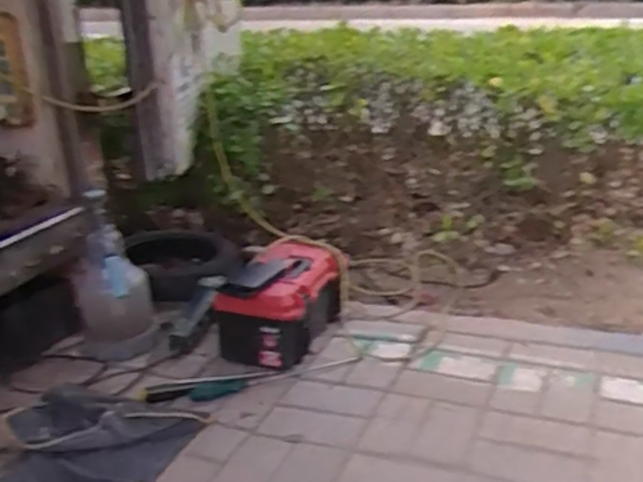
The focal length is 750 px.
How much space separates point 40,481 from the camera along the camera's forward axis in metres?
1.27

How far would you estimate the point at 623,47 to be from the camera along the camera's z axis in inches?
101.28

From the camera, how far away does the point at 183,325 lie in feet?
5.50

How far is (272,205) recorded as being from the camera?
240.8 centimetres

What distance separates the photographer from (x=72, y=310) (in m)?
1.77

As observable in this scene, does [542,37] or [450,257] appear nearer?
[450,257]

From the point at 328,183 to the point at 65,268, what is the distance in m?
1.03

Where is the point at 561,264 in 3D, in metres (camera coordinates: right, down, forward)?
(0.652, 0.063, 2.008)

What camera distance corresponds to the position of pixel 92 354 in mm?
1667

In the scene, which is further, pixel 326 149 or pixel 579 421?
pixel 326 149

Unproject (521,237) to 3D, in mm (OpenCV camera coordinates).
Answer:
(582, -10, 2159)

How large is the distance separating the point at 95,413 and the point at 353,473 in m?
0.49

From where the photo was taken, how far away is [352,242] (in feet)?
7.37

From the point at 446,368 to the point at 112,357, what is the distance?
2.364 ft

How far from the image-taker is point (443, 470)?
4.145 ft

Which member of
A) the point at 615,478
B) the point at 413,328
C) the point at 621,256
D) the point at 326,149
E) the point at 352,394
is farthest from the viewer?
the point at 326,149

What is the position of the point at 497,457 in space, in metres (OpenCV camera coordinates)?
(0.305, 0.375, 1.285)

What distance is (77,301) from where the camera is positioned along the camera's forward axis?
1.78 meters

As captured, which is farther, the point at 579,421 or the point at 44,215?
the point at 44,215

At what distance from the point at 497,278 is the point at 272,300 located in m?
0.72

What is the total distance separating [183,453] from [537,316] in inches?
34.92

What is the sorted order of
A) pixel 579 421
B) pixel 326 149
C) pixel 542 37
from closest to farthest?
pixel 579 421
pixel 326 149
pixel 542 37

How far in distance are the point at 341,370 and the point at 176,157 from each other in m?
0.74
